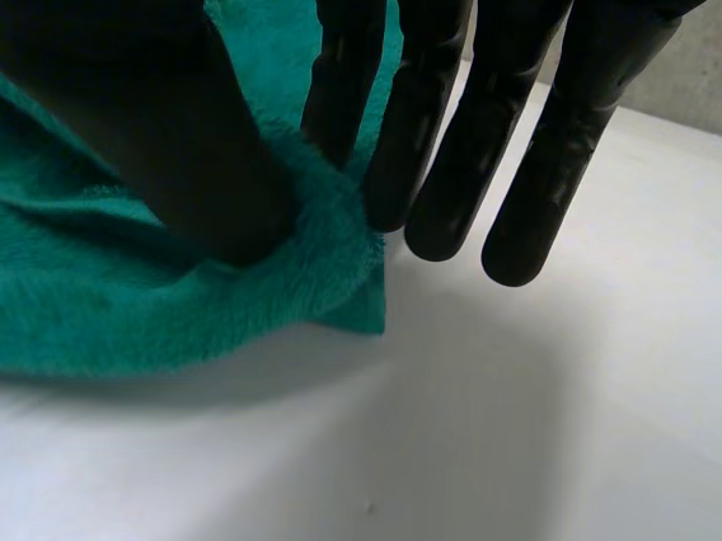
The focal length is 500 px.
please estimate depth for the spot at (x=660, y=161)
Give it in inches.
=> about 16.6 inches
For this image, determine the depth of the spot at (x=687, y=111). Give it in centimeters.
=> about 56.1 centimeters
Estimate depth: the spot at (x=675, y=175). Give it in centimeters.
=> about 39.7 centimeters
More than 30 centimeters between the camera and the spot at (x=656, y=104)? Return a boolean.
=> true
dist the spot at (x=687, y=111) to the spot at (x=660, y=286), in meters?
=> about 0.398 meters
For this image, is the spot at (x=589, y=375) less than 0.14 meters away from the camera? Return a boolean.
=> false
